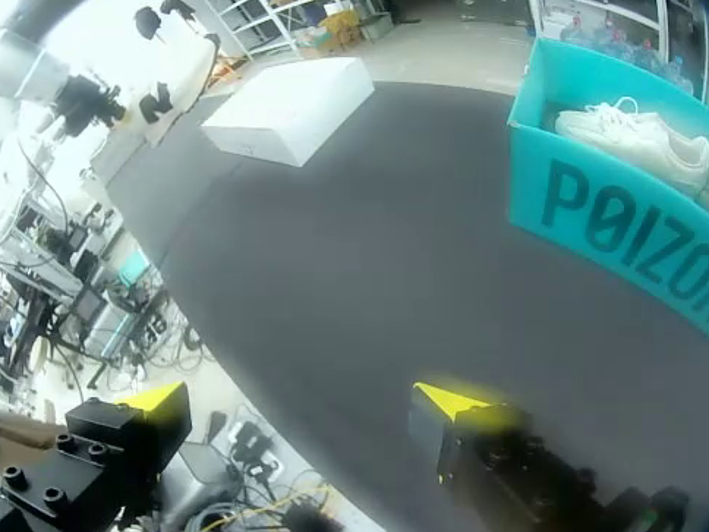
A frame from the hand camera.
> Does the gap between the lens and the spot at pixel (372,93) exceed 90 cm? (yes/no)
no
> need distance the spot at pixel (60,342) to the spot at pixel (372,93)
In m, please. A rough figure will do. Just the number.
2.30
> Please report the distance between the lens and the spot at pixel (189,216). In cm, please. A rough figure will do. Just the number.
68
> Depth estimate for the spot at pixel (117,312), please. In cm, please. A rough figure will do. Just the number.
151
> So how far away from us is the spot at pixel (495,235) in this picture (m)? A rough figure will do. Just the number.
0.38
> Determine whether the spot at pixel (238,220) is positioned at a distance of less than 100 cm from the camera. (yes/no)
yes
